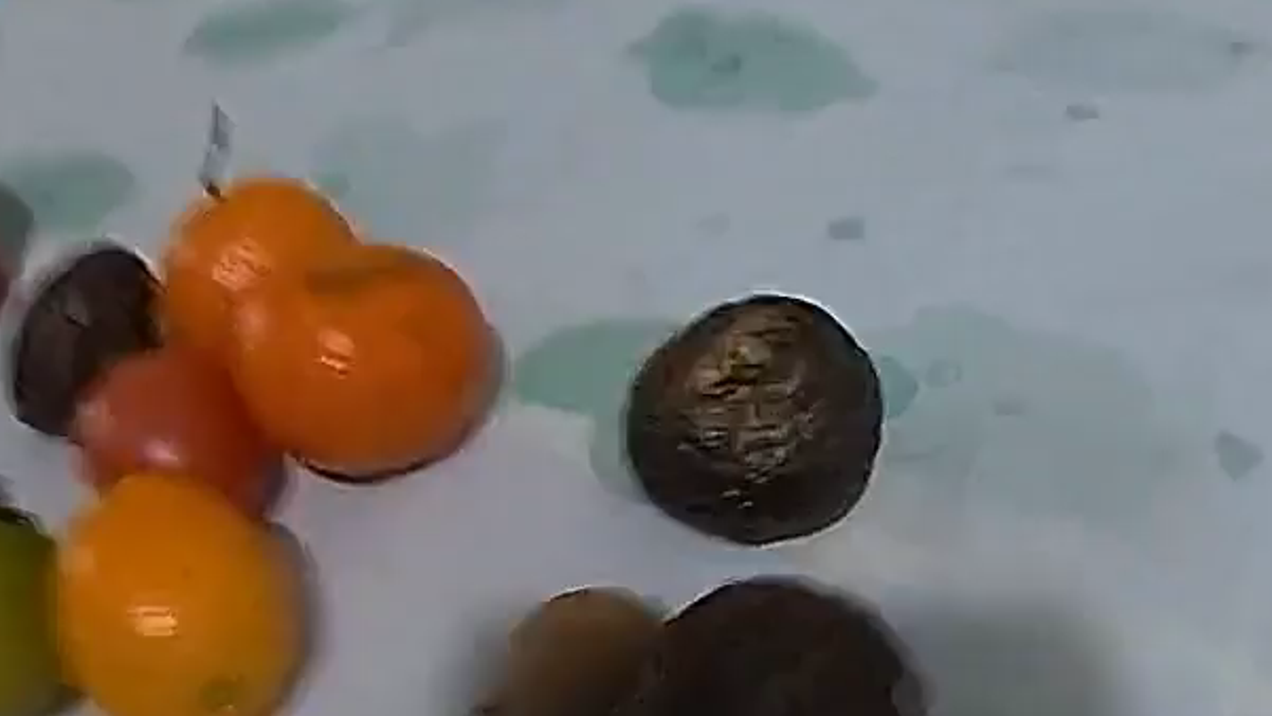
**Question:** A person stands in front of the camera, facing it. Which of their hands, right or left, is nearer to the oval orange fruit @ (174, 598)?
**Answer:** Right.

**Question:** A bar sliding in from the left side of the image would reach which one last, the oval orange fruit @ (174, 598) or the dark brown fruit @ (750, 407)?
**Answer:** The dark brown fruit.

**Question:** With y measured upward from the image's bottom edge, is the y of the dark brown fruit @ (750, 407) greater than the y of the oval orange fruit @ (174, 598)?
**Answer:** Yes.

